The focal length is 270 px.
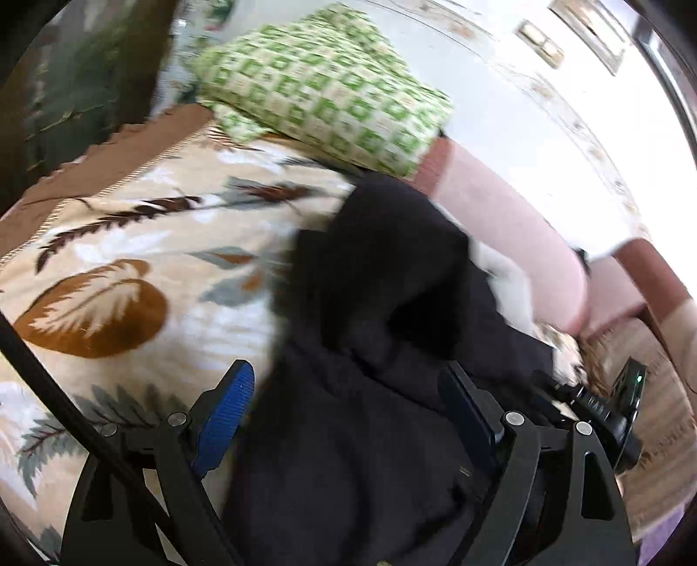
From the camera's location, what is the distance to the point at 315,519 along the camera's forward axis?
120mm

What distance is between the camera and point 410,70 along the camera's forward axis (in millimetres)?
558

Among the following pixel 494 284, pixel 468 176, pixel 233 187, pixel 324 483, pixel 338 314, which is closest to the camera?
pixel 324 483

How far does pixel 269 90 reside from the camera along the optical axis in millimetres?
369

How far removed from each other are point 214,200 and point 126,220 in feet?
0.397

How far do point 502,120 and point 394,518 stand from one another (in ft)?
3.027

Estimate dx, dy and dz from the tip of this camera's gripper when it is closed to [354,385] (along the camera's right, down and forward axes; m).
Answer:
(0.006, 0.042, 0.076)

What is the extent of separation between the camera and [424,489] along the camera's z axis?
0.578 feet

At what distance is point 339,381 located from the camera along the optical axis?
0.657 feet

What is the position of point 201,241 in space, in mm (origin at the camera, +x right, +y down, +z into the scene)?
(-161, -54, 262)

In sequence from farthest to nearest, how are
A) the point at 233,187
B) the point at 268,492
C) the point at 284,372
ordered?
the point at 233,187 > the point at 284,372 > the point at 268,492

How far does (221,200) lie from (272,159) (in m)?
0.168

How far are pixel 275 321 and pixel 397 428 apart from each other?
14.9 cm

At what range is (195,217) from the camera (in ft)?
0.925

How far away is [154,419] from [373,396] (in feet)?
0.577

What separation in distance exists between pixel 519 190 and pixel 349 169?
0.609 meters

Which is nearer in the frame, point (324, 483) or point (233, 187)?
point (324, 483)

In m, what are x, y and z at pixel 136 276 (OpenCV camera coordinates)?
(-0.183, -0.012, 0.179)

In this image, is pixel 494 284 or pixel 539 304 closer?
pixel 494 284

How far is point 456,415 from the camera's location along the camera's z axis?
0.087m

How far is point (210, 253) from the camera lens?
252 mm

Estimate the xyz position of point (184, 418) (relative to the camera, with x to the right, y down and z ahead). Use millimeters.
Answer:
(-51, 40, 66)

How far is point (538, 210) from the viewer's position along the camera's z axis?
2.404ft

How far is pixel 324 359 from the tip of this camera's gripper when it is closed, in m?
0.076

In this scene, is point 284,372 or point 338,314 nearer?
point 284,372

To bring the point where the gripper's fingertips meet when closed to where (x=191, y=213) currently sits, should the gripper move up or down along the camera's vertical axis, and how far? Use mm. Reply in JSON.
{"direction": "up", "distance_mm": 130}

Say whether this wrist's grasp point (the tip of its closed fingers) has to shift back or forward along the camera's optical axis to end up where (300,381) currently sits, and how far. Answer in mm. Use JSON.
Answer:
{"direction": "forward", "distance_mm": 52}
